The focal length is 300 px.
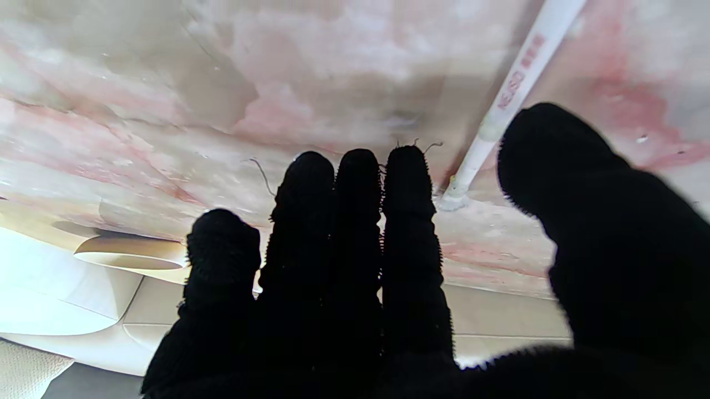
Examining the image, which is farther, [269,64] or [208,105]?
[208,105]

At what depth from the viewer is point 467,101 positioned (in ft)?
0.36

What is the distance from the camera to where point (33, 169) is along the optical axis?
284 mm

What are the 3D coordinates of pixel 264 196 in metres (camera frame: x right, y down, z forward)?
(-0.065, -0.002, 0.243)

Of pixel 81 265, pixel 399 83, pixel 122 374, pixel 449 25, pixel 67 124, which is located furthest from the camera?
pixel 81 265

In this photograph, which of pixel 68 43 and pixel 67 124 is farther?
pixel 67 124

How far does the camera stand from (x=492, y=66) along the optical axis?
0.09 meters

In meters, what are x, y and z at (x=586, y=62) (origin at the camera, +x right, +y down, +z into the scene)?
(0.070, -0.040, 0.087)

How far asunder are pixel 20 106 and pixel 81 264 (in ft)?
1.49

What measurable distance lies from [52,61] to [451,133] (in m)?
0.17

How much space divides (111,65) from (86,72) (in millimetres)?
19

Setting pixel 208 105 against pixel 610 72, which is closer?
pixel 610 72

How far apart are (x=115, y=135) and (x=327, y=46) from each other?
15.9 cm

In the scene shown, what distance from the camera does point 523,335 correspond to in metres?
0.40

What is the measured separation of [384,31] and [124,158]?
211 mm

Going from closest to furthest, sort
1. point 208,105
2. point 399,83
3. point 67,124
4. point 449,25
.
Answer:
1. point 449,25
2. point 399,83
3. point 208,105
4. point 67,124

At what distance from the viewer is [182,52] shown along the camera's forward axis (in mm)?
110

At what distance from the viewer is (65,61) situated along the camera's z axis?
0.12m

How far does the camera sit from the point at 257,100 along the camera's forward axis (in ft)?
0.42

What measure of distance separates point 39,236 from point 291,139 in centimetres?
63.8

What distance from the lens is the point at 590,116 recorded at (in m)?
0.11

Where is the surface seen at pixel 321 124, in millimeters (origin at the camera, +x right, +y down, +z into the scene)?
(-10, -34, 138)

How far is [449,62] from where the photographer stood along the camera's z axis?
0.10 m
